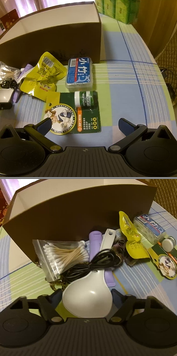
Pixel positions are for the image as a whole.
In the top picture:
which is nearer, the spot at (136, 103) or the spot at (143, 151)
Use a full sentence.
Of the spot at (136, 103) and the spot at (143, 151), the one in front from the camera's view is the spot at (143, 151).
The spot at (102, 25) farther than the spot at (22, 95) by (mm)? Use a full sentence.
The distance from the camera to the spot at (102, 25) exceeds that to the spot at (22, 95) by 145 mm.
camera to the Mentholatum card located at (64, 119) distance pls
(in mm) Use a full sentence.
The image puts the Mentholatum card located at (64, 119) at a depth of 190 mm.
Measure how far the lip salve jar located at (83, 98) and the Mentholatum card located at (64, 119) are from each other. (in mm) Use a full sentence.
The segment joining the lip salve jar located at (83, 98) and the Mentholatum card located at (64, 119) has a length of 59 mm.
